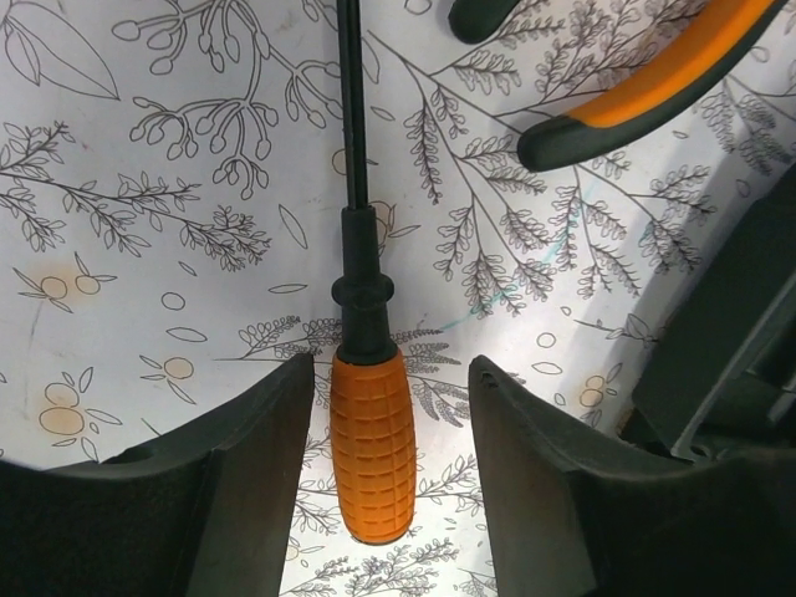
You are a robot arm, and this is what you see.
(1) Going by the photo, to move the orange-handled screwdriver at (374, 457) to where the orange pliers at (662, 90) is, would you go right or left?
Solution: Right.
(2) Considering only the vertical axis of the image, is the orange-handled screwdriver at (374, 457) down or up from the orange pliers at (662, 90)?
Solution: Down.
